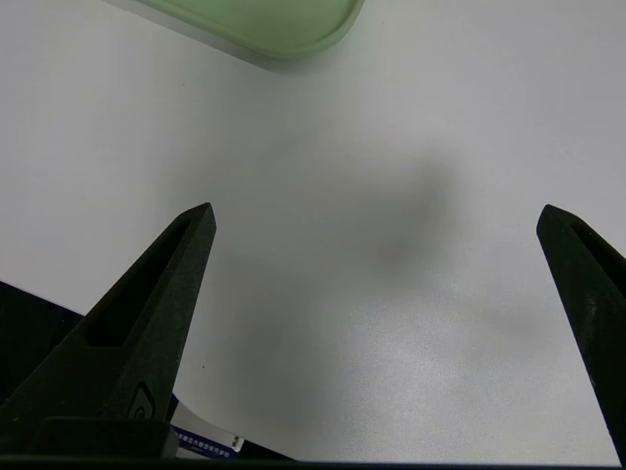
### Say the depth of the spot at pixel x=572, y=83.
197 millimeters

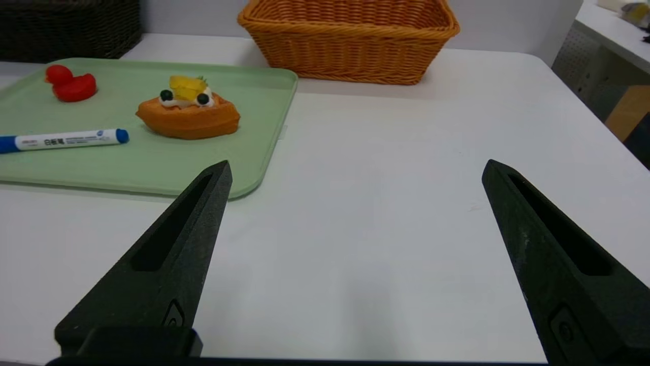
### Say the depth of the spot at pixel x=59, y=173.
325 millimeters

